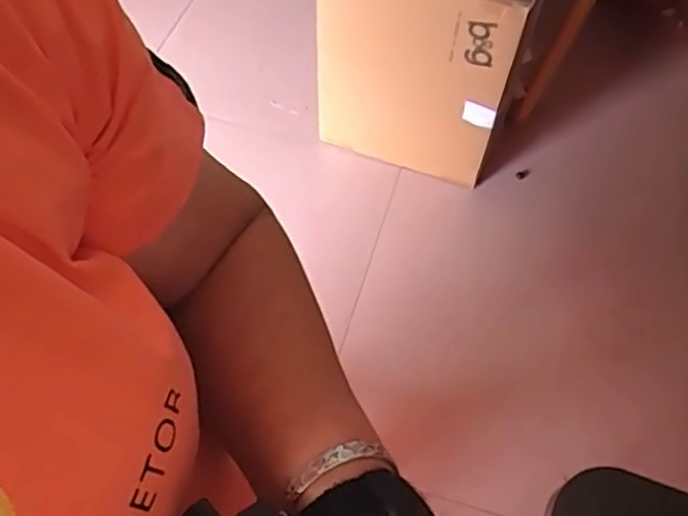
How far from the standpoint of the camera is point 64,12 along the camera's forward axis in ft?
0.693

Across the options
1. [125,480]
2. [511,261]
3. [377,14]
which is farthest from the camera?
[511,261]

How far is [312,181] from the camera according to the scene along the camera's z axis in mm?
1378

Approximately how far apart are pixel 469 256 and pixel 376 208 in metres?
0.212

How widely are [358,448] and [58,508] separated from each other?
0.354 ft

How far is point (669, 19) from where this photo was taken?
1.405 meters

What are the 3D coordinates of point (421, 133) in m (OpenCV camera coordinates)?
(0.147, -0.234, 1.218)

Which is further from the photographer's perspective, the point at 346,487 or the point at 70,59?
the point at 346,487

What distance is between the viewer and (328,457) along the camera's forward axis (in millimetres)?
262

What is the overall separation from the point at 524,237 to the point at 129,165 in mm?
1156

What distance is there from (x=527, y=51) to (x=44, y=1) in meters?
1.065

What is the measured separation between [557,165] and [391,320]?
1.582 ft

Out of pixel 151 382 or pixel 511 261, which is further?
pixel 511 261

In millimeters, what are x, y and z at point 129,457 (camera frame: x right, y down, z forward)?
(-75, 70, 239)

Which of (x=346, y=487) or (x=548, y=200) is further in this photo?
(x=548, y=200)

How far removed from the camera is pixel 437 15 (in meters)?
0.939

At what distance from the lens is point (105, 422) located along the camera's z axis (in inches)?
9.12

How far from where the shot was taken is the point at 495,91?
3.424 ft

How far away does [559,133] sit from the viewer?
54.47 inches

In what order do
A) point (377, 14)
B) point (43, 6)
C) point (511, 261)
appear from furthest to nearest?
1. point (511, 261)
2. point (377, 14)
3. point (43, 6)

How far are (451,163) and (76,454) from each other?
3.594ft

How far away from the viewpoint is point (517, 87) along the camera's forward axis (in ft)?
4.052

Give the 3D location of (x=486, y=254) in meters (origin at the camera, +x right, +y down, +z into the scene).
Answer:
(0.288, -0.008, 1.302)
